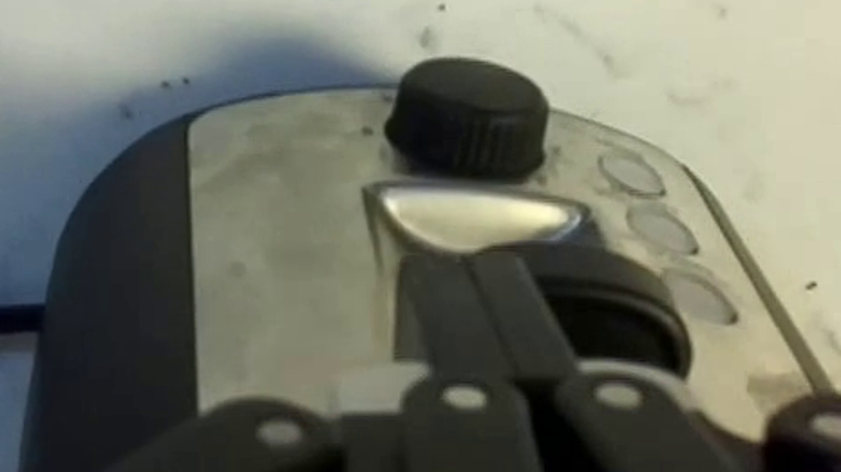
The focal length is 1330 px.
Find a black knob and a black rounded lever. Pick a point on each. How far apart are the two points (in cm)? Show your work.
Black knob: at (465, 122), depth ≈ 22.7 cm
Black rounded lever: at (623, 297), depth ≈ 20.0 cm
Gap in the image plane ≈ 3.4 cm
Depth gap = 22.7 - 20.0 = 2.7 cm
Straight-line distance = √(gap in the image plane² + depth gap²) = √(3.4² + 2.7²) = 4.3 cm
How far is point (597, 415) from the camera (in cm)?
12.7
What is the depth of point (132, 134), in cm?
28.4
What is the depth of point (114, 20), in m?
0.271
